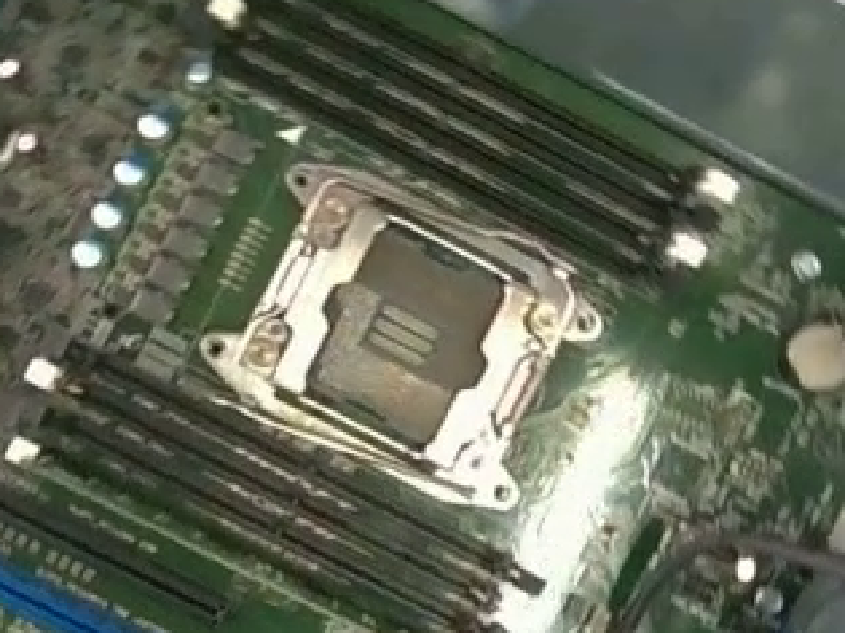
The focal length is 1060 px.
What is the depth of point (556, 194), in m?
0.31
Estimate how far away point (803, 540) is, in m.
0.32
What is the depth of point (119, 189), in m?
0.31
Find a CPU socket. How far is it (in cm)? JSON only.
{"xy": [409, 325], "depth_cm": 31.2}
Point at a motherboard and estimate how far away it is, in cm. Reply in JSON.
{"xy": [293, 347], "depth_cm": 30.6}
